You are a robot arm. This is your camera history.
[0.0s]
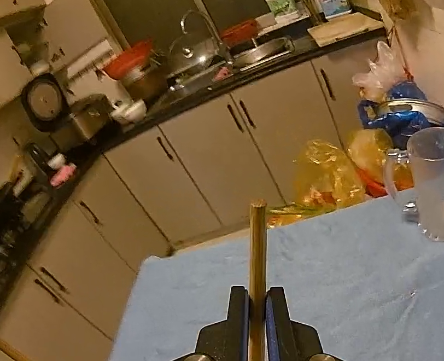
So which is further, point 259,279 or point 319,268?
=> point 319,268
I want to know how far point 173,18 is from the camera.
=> That's 180.1 centimetres.
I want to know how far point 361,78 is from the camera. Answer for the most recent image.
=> Roughly 112.0 centimetres.
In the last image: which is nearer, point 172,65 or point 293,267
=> Point 293,267 is nearer the lens.
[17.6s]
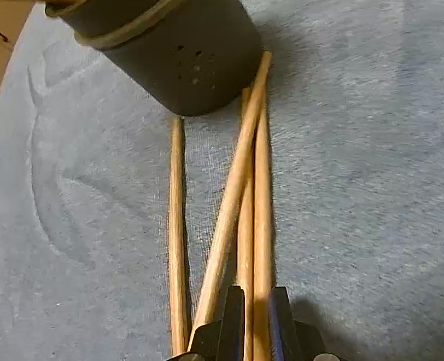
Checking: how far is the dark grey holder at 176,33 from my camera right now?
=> 13.4 centimetres from the camera.
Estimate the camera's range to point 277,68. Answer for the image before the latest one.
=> About 130.5 centimetres from the camera.
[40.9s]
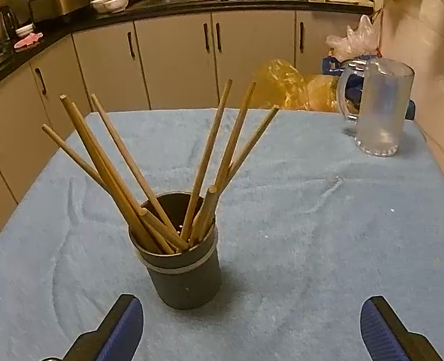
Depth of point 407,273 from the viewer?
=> Point 407,273 sits about 34.3 centimetres away.
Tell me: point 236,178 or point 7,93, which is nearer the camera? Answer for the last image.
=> Point 236,178 is nearer the lens.
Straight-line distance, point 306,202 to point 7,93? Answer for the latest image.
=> approx 120.1 centimetres
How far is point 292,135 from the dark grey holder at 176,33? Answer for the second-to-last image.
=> About 7.3 centimetres.
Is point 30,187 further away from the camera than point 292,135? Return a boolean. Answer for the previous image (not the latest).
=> True
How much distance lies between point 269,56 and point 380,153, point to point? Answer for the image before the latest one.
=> Looks like 8.3 centimetres.
